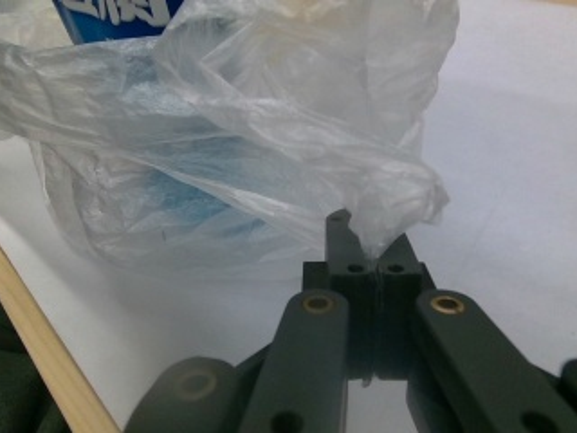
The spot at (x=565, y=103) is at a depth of 269mm.
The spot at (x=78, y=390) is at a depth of 204mm.
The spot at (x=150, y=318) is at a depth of 218mm.
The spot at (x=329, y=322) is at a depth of 66mm.
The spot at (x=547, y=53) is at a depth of 316mm.
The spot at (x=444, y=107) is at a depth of 292mm.
